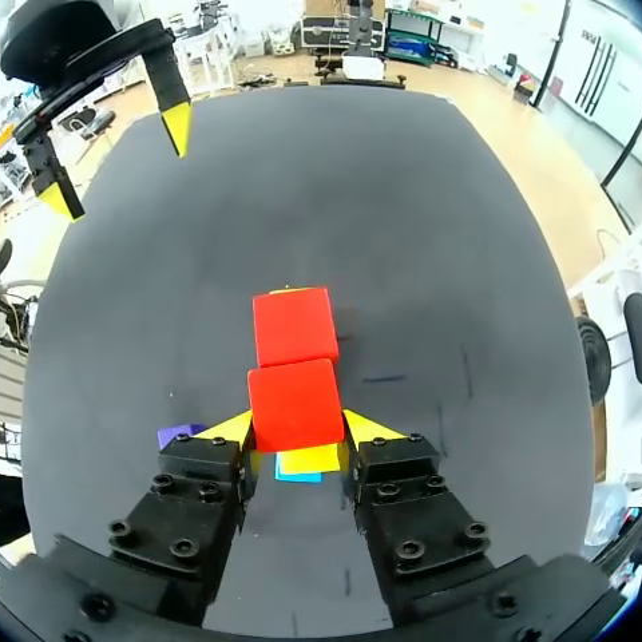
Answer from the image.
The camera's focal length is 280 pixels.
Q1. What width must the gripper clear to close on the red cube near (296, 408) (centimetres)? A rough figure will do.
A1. 3 centimetres.

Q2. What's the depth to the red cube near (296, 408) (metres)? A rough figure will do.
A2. 0.09 metres.

